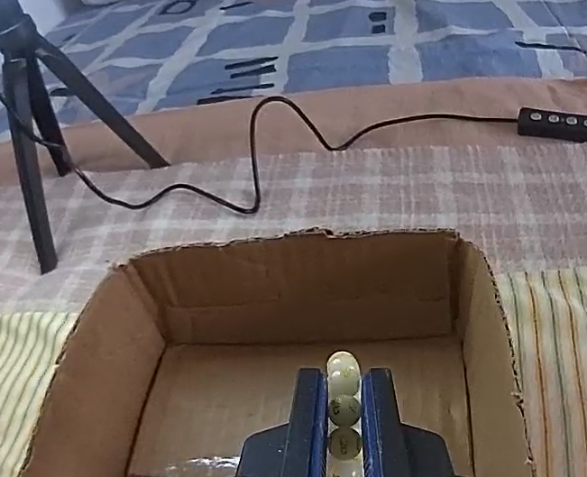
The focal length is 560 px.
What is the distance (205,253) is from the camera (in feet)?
0.821

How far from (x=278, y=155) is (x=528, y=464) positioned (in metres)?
0.315

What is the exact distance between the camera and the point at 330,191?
1.224 ft

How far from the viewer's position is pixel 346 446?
0.118 metres

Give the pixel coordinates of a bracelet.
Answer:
[342,418]

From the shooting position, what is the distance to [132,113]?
1.902ft

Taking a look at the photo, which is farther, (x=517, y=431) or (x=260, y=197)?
(x=260, y=197)

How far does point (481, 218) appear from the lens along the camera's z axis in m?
0.321

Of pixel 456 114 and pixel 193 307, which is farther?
pixel 456 114

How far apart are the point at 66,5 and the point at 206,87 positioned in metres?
0.740

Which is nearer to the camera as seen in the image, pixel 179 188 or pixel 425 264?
pixel 425 264

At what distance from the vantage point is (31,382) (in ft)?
0.952

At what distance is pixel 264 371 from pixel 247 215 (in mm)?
137

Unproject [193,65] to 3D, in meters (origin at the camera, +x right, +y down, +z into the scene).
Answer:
(-0.126, -0.213, 0.657)

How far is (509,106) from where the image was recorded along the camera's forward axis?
1.362ft

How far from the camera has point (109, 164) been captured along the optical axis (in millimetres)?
468

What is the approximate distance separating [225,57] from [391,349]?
1.669ft

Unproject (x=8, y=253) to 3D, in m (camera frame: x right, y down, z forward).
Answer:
(-0.228, 0.012, 0.403)
